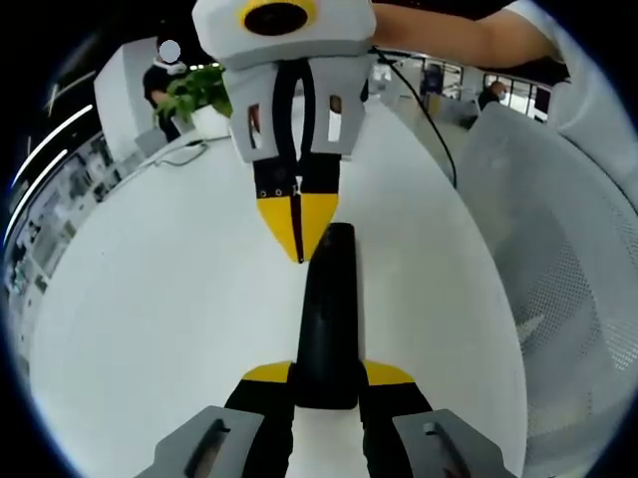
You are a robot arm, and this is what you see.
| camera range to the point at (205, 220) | 23.6 centimetres |
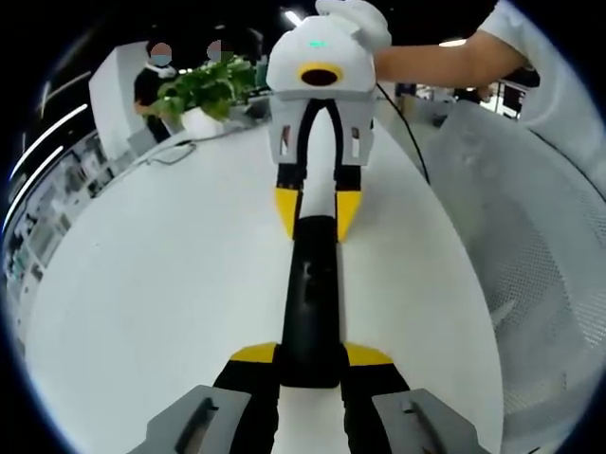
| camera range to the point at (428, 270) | 15.2 centimetres |
